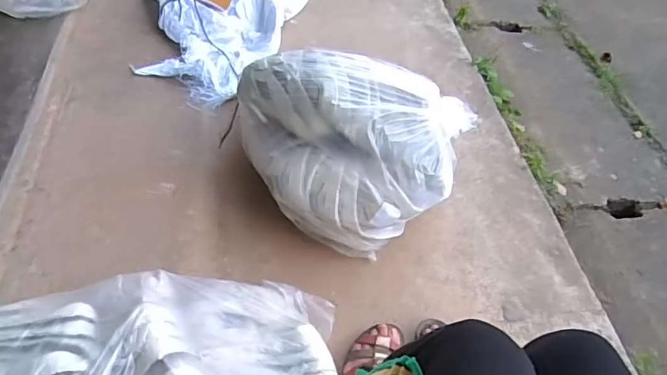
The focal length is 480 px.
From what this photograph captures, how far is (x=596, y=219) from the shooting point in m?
0.98

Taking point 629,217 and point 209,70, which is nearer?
point 629,217

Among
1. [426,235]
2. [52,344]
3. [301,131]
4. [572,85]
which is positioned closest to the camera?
[52,344]

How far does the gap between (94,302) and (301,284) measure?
1.133 ft

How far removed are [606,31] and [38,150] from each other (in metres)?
1.51

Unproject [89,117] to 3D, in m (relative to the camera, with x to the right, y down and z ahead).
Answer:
(-0.549, -0.157, 1.089)

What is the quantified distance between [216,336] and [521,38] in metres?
1.23

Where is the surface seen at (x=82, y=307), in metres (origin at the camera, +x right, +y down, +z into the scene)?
(-0.321, 0.154, 0.618)

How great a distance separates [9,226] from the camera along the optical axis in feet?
2.86

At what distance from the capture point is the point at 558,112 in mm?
1185

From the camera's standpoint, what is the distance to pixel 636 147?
3.626 ft

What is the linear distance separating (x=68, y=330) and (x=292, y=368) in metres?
0.28

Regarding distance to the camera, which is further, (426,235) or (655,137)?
(655,137)

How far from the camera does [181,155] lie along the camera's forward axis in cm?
101.3

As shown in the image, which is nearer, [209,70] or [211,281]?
[211,281]

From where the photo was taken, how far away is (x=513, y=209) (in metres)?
0.97

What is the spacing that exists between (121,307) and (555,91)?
1111 millimetres

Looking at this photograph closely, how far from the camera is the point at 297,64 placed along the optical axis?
34.47 inches

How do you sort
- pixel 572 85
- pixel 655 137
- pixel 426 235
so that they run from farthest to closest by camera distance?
pixel 572 85 > pixel 655 137 > pixel 426 235

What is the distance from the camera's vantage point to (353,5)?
1428 millimetres

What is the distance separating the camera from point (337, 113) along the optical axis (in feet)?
2.62

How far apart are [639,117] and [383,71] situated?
0.71 meters

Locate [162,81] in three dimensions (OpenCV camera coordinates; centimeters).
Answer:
(-40.8, -25.3, 115.5)
